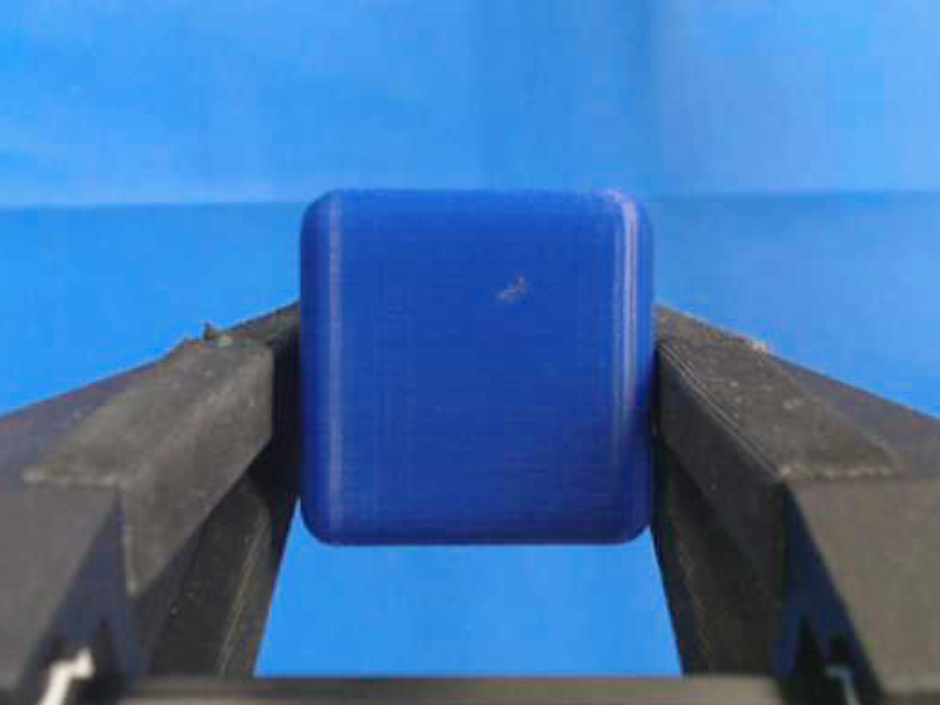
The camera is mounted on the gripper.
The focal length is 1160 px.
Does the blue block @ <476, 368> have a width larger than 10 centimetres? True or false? false
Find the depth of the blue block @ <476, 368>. It's about 5.3 inches away.
